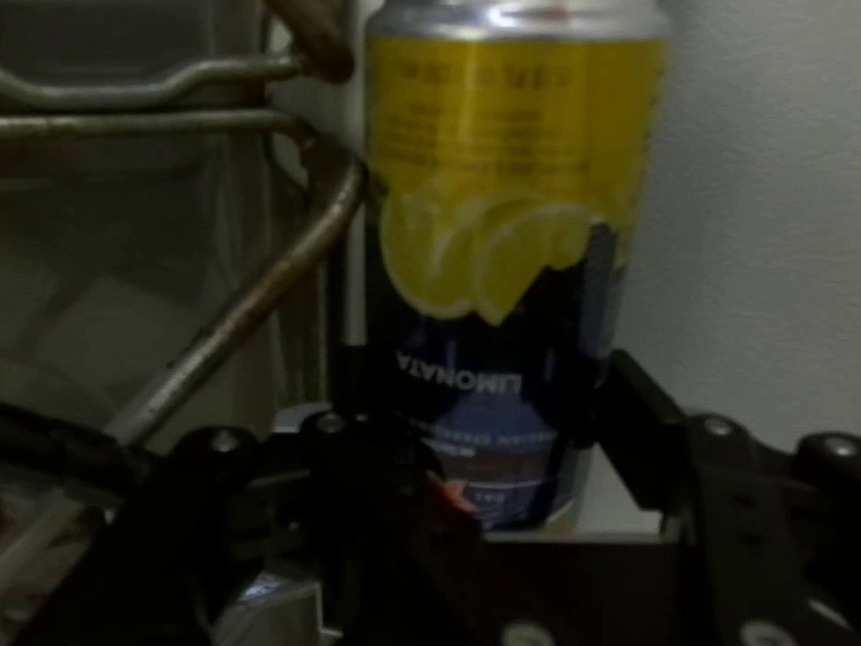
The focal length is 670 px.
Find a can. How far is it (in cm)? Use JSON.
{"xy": [513, 70], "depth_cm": 10.3}
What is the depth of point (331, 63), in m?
0.122
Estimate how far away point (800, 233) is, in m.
0.168
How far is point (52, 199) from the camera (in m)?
0.153
